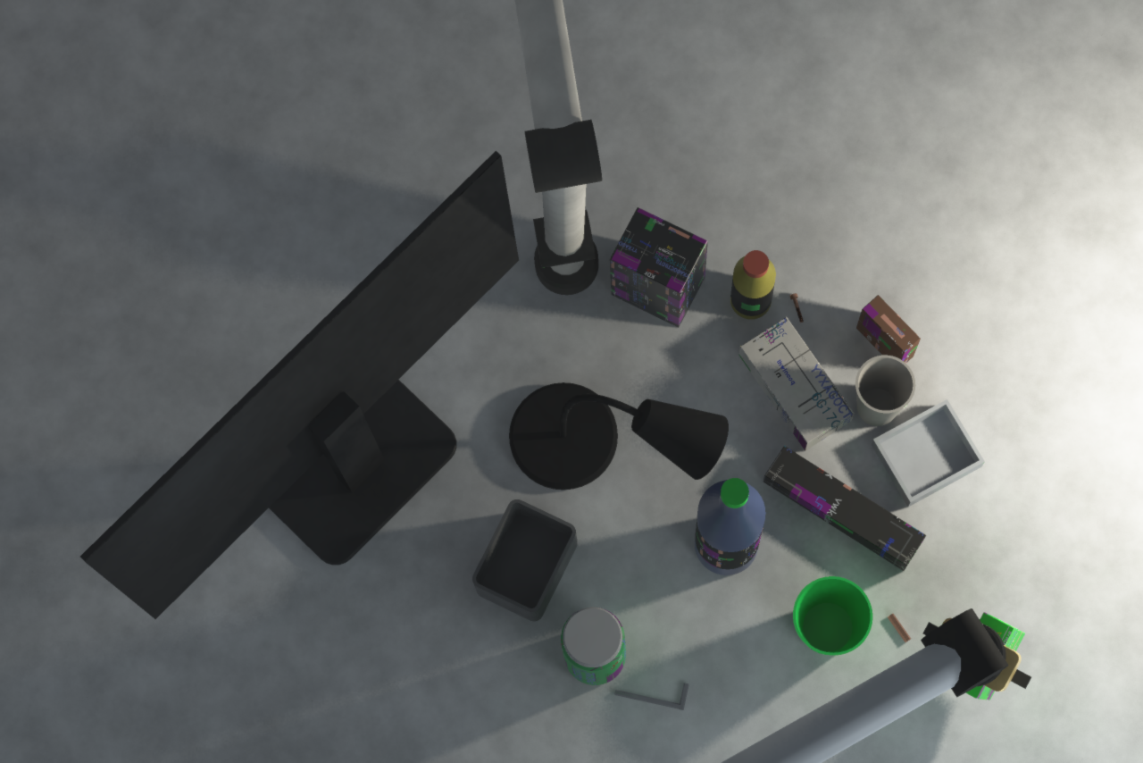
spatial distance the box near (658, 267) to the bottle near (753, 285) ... 11 cm
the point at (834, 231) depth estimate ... 304 cm
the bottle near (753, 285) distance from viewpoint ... 290 cm
